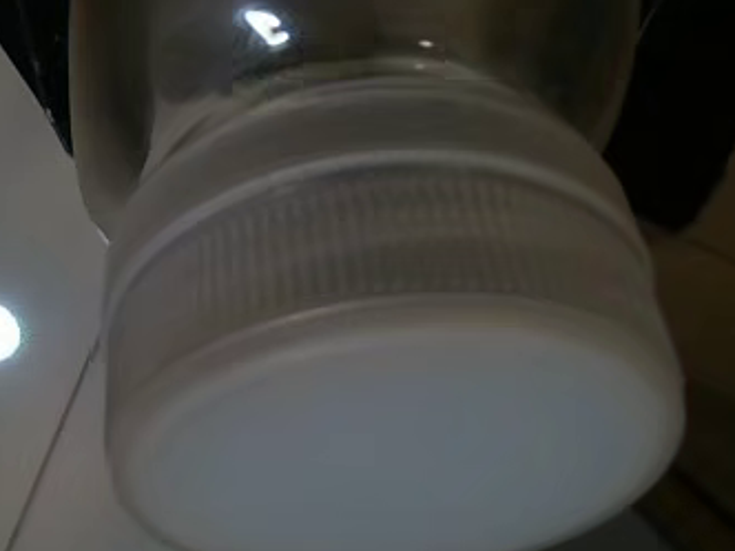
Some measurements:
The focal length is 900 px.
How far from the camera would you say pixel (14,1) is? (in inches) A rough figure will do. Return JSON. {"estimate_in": 3}
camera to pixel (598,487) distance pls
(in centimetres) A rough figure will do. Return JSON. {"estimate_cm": 8}
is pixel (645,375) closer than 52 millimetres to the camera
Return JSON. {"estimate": false}
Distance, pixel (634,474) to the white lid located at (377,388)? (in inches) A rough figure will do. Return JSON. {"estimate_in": 1}
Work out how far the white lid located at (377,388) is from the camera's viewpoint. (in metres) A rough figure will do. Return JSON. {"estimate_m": 0.06}
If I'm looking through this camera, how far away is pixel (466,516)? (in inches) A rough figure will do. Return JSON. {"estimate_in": 3}
